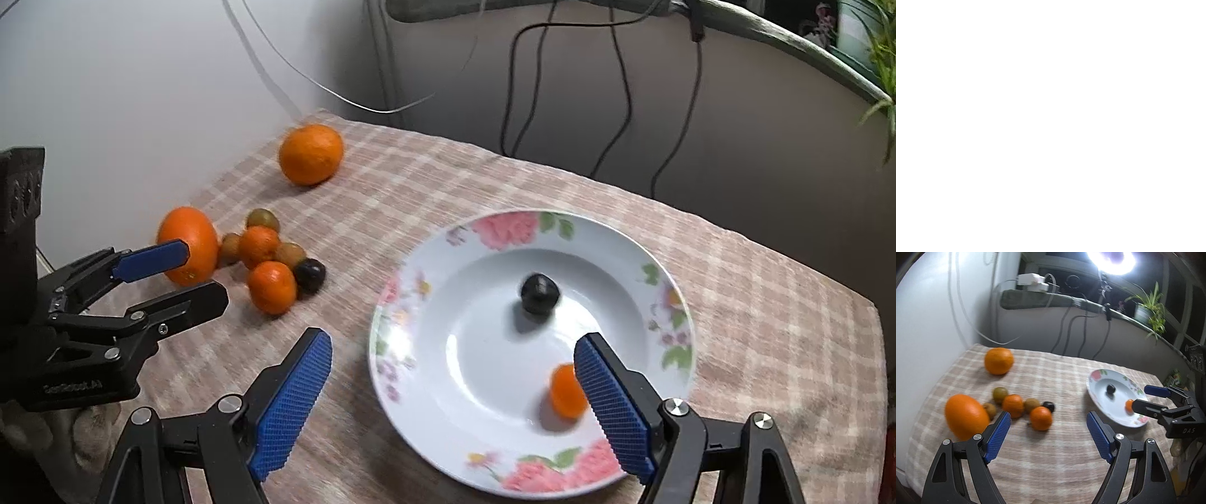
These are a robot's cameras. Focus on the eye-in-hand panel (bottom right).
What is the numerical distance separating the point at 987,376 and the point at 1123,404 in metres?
0.329

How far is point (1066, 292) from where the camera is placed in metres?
0.420

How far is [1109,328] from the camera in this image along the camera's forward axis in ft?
1.417

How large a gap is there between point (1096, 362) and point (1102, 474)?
0.350m

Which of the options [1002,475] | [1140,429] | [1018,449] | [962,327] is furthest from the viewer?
[962,327]

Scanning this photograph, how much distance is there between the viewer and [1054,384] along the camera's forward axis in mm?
270

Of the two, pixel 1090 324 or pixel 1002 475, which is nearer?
pixel 1002 475

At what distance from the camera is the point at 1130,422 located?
0.185 m

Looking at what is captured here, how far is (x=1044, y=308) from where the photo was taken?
1.330ft

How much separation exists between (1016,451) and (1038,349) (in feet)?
1.455

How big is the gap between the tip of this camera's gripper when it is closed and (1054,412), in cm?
8.5

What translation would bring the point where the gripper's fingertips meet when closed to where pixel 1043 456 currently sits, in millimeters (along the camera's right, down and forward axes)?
(-8, 72, 15)

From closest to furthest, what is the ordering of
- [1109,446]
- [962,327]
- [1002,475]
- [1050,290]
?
[1109,446] < [1002,475] < [962,327] < [1050,290]

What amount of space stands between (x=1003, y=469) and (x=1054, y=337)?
478 mm

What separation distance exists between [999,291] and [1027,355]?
1.118 feet

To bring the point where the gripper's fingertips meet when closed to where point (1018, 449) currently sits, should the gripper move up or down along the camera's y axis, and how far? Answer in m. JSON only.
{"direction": "down", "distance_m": 0.064}

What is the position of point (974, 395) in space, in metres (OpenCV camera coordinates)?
(-0.149, 0.029, 0.206)

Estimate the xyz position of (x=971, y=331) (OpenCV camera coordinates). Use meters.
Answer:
(-0.271, -0.173, 0.325)

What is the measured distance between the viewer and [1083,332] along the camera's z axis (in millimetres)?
461

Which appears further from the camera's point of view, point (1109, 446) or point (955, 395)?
point (955, 395)

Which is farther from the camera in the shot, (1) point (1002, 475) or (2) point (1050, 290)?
(2) point (1050, 290)

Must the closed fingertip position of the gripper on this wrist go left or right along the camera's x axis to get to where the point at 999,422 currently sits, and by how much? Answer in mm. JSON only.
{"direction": "left", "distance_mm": 42}

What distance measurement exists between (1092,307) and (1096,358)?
23.9cm

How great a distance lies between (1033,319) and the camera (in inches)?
17.16

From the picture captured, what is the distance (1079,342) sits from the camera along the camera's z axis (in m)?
0.489

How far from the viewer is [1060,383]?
273mm

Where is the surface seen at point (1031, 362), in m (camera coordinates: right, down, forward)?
(-0.047, -0.051, 0.320)
